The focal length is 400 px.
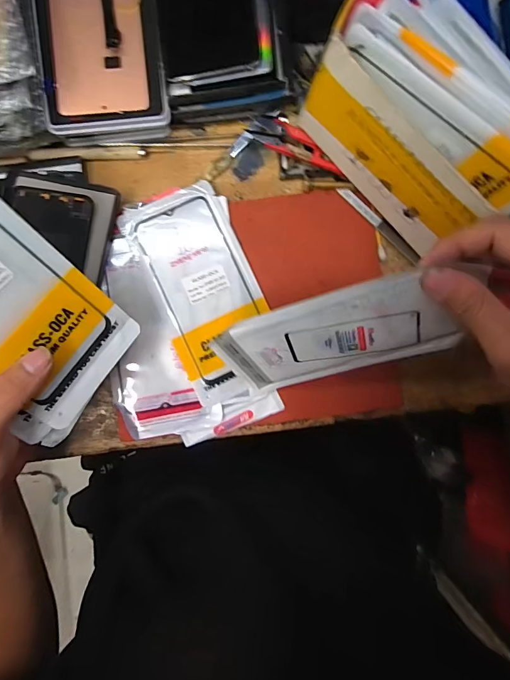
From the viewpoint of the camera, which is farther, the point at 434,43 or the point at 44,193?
the point at 44,193

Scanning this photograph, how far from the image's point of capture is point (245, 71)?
0.290m

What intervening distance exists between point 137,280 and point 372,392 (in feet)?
0.779

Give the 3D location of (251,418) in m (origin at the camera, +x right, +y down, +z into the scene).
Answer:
(-0.007, 0.066, 0.374)

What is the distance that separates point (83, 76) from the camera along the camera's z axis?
28.5 centimetres

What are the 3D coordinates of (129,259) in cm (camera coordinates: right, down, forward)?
(-11.5, -7.6, 34.2)

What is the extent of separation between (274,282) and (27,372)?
0.213 meters

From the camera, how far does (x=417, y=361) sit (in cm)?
38.2

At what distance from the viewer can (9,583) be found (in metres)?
0.312

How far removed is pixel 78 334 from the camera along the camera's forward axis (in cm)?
26.9

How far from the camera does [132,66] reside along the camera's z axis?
292 mm

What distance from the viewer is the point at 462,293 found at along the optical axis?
9.68 inches

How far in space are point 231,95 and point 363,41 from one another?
11.2 centimetres

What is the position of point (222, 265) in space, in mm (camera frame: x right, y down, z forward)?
(-33, -71, 356)

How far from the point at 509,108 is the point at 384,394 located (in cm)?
23.8

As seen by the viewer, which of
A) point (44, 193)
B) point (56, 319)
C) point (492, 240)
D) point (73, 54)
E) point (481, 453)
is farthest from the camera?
point (481, 453)

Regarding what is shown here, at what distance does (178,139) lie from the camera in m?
0.350

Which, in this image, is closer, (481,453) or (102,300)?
(102,300)

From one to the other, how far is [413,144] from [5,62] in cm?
27.7

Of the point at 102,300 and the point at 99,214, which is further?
the point at 99,214

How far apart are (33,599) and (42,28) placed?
46.7 cm

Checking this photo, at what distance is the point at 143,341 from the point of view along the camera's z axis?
355 mm

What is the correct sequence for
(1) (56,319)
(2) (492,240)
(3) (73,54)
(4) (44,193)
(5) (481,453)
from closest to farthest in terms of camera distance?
(2) (492,240), (1) (56,319), (3) (73,54), (4) (44,193), (5) (481,453)
